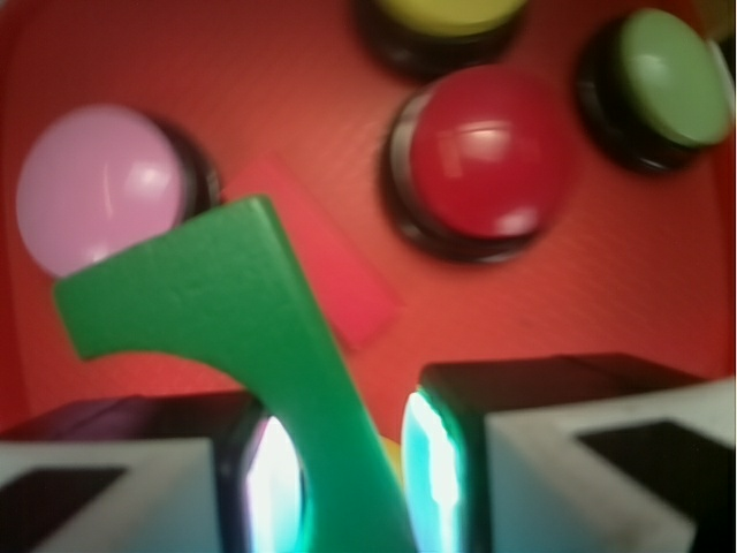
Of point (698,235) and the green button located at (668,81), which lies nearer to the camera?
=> The green button located at (668,81) is closer.
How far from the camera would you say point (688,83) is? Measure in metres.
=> It's 0.16 m away.
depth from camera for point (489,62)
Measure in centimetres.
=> Somewhere near 18 cm.
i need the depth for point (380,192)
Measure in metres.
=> Close to 0.18 m.
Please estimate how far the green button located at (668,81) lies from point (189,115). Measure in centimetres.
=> Straight line: 22 cm.
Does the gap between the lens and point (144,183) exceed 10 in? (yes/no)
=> no
